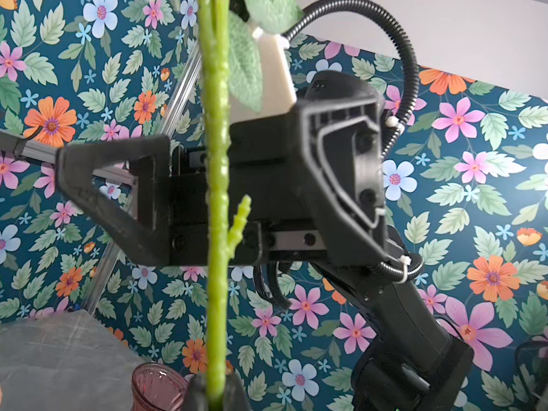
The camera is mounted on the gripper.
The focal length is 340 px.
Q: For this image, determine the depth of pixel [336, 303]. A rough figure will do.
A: 88 cm
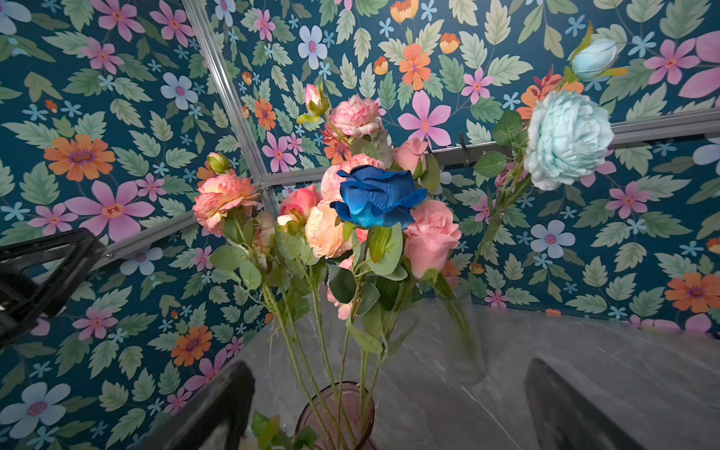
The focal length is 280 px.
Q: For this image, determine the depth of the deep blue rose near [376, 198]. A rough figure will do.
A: 19 cm
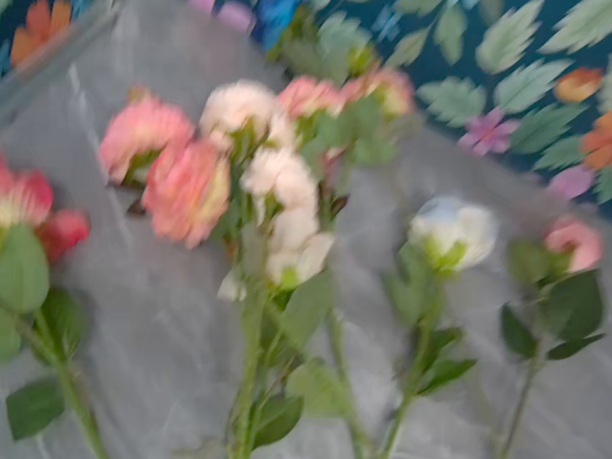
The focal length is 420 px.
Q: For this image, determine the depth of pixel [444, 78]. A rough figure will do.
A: 51 cm
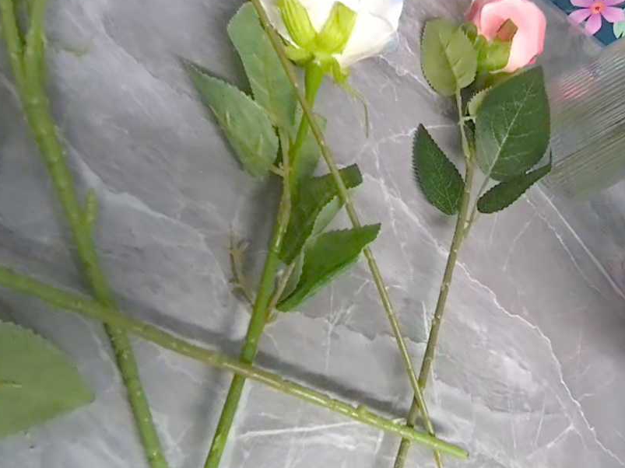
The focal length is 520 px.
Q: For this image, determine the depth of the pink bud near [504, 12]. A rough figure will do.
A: 32 cm
